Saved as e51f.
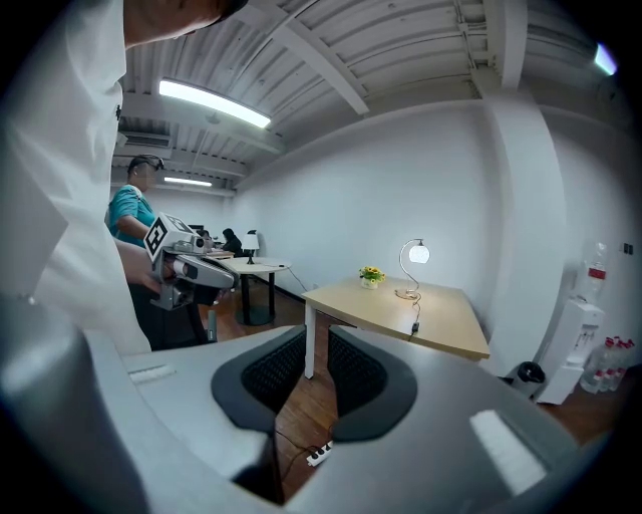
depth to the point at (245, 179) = 361 cm
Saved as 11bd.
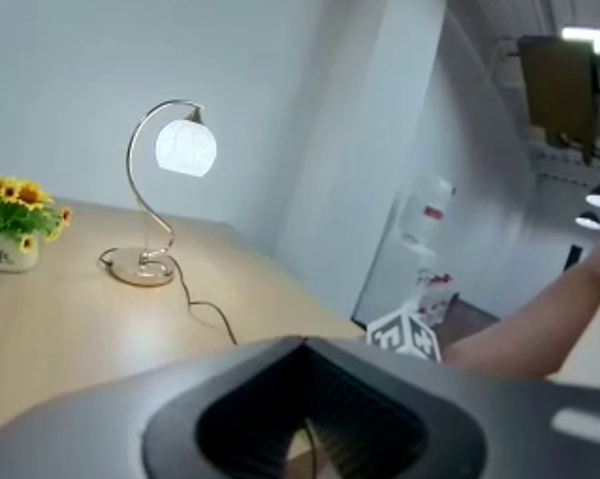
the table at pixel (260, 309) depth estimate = 64 cm
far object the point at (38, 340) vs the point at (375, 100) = the point at (375, 100)
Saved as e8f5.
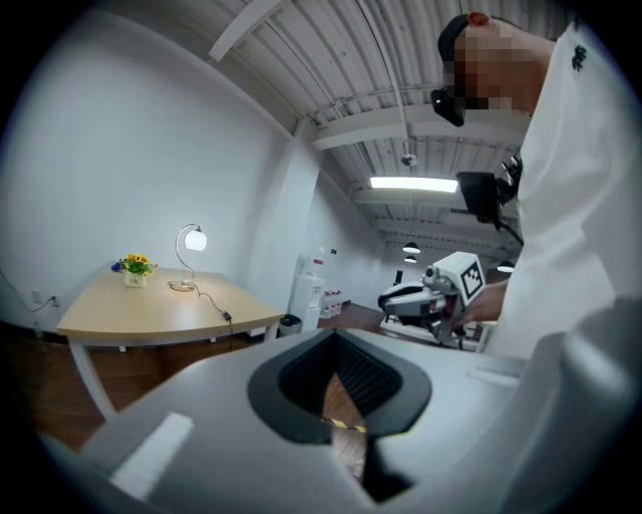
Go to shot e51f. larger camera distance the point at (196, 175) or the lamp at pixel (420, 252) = the point at (196, 175)
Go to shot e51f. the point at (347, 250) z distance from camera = 183 cm
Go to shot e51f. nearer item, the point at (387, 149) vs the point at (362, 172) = the point at (387, 149)
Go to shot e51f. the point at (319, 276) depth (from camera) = 216 cm
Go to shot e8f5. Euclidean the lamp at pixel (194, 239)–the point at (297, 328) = 160 cm
